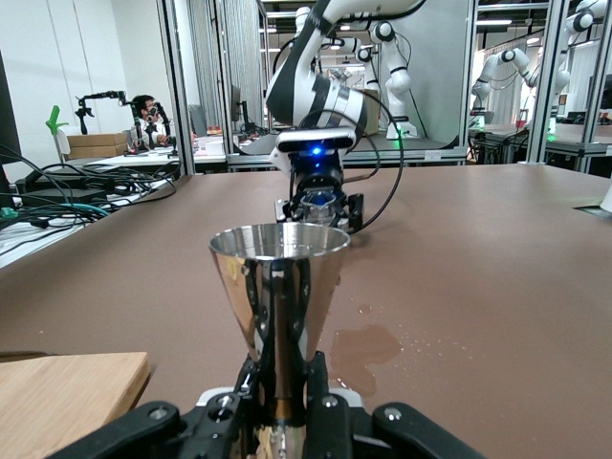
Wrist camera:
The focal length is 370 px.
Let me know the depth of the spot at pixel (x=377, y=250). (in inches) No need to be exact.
Roughly 21 in from the viewpoint.
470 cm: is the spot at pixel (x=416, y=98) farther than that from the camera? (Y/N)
N
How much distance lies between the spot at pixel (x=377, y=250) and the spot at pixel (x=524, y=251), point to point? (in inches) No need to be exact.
Best guess: 8 in.
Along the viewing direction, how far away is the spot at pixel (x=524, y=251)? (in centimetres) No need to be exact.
Somewhere near 50 cm.
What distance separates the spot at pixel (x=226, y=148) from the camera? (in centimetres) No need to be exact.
The camera is 189 cm from the spot at pixel (x=226, y=148).
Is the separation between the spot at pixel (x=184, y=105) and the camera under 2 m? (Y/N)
Y
